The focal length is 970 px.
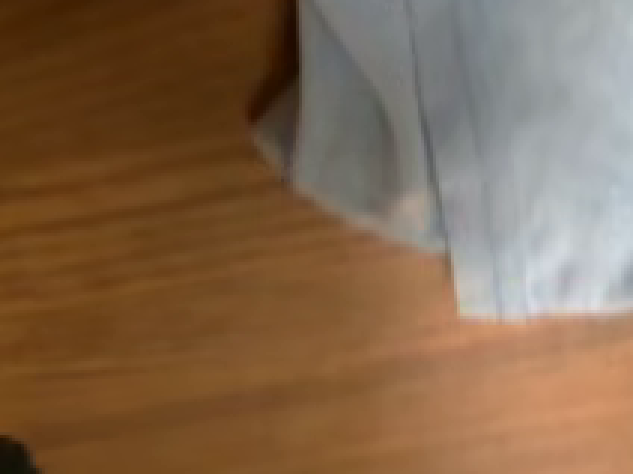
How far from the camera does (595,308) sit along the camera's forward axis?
0.230 metres

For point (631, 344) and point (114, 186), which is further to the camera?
point (631, 344)

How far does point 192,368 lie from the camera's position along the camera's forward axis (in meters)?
0.245

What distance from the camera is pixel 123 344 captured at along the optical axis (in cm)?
24.0

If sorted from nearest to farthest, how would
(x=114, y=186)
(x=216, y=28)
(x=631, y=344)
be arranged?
(x=216, y=28) < (x=114, y=186) < (x=631, y=344)

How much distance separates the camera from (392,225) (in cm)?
21.6

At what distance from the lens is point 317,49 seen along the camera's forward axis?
191 millimetres

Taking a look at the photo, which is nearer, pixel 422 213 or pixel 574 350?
pixel 422 213

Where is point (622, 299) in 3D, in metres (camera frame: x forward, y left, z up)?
(0.228, -0.073, -0.015)

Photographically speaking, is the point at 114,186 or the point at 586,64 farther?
the point at 114,186

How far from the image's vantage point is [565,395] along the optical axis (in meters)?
0.249

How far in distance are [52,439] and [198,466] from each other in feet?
0.124

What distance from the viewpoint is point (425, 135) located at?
0.202 m

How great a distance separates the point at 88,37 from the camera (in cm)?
19.1

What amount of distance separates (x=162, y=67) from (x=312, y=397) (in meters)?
0.098

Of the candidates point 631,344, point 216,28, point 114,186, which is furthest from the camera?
point 631,344

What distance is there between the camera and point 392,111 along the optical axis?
0.652 feet

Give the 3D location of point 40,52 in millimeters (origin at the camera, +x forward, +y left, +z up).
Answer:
(193, 53, 36)

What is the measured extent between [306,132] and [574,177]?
0.059 m

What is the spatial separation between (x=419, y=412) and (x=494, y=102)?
93mm

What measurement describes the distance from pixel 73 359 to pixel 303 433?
6.1 centimetres

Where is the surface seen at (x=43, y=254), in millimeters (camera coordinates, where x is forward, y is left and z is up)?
(225, 60, -3)
